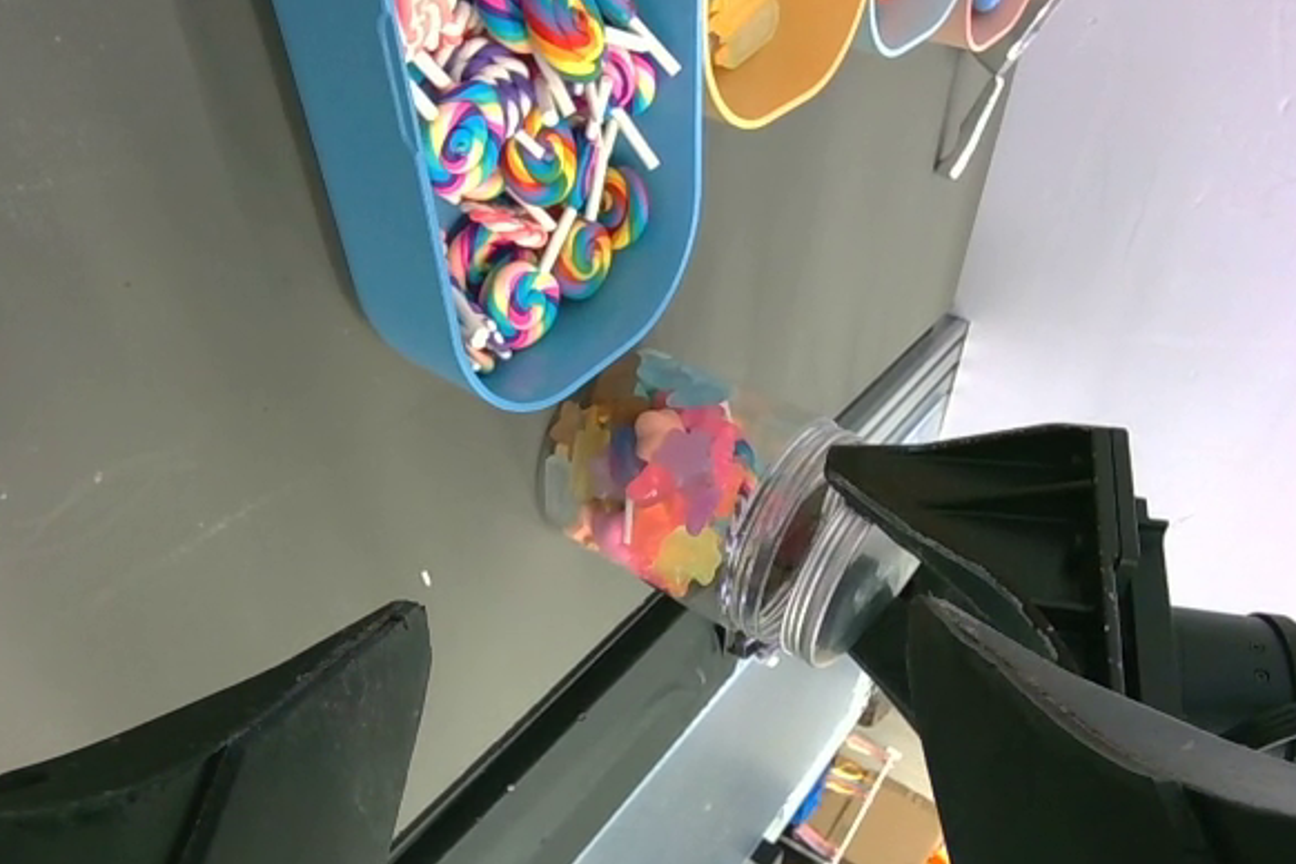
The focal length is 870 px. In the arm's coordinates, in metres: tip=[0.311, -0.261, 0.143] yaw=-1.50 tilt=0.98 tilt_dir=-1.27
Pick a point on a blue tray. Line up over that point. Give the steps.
Blue tray: pixel (332, 16)
Where the gripper would land: (225, 400)
Error right in the image ≈ 0.031 m
Error up in the image ≈ 0.080 m
Image right, in the arm's axes = (cos(yaw), sin(yaw)) = (cos(-1.50), sin(-1.50)) = (0.071, -0.997)
Image up, in the arm's axes = (-sin(yaw), cos(yaw)) = (0.997, 0.071)
Move = error right * image right + error up * image up = 0.031 * (0.071, -0.997) + 0.080 * (0.997, 0.071) = (0.082, -0.025) m
New position = tip + move = (0.311, -0.261) + (0.082, -0.025) = (0.393, -0.286) m
Distance to move = sqrt(0.082^2 + (-0.025)^2) = 0.086 m
Lined up to begin with (within 0.02 m)? 0.086 >= 0.02, so no
